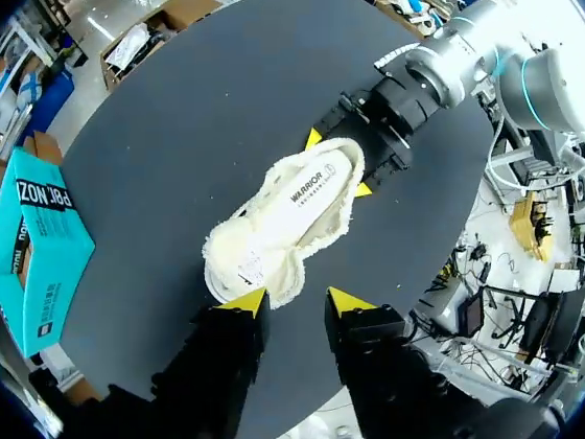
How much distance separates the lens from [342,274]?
1.000 ft

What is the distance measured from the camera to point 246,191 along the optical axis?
294 mm

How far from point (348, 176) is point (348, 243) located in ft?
0.310

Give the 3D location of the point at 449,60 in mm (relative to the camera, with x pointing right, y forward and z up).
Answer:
(186, 159, 188)

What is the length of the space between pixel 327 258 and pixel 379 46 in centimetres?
44.8

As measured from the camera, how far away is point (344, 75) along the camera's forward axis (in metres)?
0.321

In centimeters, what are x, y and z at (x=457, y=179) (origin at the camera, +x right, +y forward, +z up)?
(32.1, 33.9, 7.5)

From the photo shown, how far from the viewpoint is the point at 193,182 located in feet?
0.942

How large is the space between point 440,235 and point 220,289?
0.359 m

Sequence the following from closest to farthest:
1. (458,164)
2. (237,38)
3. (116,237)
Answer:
(116,237)
(237,38)
(458,164)

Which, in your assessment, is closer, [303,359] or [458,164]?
[303,359]

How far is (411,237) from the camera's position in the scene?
0.320m

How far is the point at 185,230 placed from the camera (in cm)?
28.3

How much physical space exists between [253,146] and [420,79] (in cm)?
24.1

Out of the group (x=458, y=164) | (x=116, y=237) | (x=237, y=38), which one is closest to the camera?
(x=116, y=237)

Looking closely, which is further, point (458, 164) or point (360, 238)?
point (458, 164)

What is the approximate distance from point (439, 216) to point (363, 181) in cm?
17.6

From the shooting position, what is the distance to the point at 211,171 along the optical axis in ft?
0.953

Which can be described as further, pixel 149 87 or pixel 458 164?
pixel 458 164

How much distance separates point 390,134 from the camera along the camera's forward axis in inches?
9.72

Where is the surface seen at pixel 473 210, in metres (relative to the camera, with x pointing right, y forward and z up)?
(1.334, 1.225, 0.048)

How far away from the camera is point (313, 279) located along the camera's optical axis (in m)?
0.300

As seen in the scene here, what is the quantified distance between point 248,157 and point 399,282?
0.301m
